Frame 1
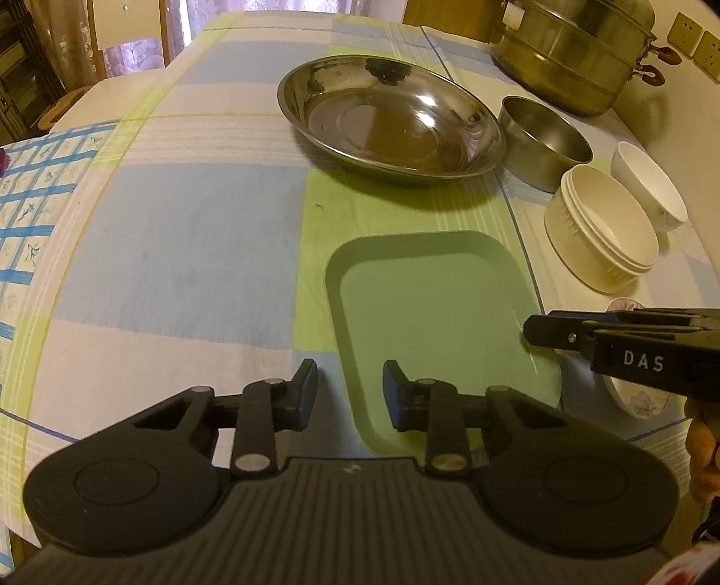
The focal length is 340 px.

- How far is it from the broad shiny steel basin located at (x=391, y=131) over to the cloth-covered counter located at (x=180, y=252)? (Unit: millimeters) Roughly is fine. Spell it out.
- two hundred nineteen millimetres
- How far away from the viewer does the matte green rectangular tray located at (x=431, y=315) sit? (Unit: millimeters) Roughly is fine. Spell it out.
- two hundred eight millimetres
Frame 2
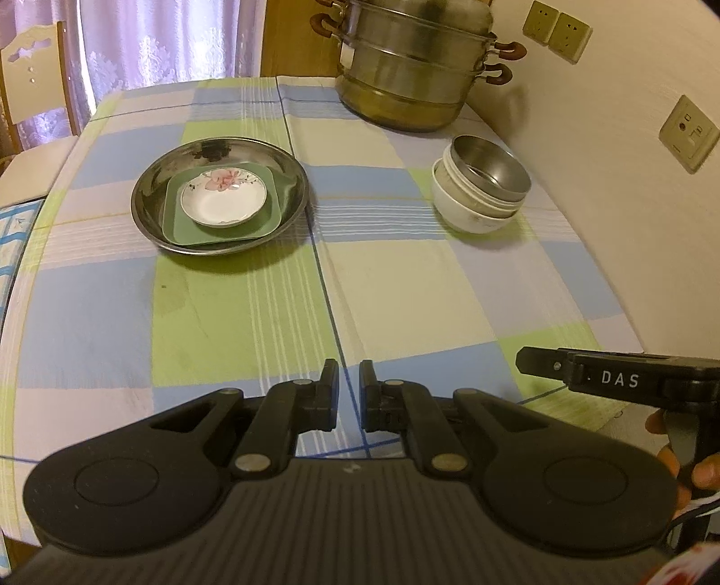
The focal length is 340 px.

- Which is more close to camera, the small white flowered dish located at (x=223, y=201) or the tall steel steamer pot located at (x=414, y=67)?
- the small white flowered dish
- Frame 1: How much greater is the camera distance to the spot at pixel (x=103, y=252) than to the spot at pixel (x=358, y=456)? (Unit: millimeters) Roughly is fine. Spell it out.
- thirty-seven millimetres
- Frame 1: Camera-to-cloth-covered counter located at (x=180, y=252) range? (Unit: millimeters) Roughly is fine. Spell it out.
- two hundred five millimetres
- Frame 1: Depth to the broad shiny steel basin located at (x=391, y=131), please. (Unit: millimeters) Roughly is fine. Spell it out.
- two hundred ninety-eight millimetres
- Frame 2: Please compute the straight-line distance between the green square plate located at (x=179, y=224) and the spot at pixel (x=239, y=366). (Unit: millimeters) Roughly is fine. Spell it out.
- one hundred ninety-one millimetres
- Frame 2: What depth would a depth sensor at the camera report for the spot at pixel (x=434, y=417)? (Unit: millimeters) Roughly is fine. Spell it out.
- eighty-one millimetres
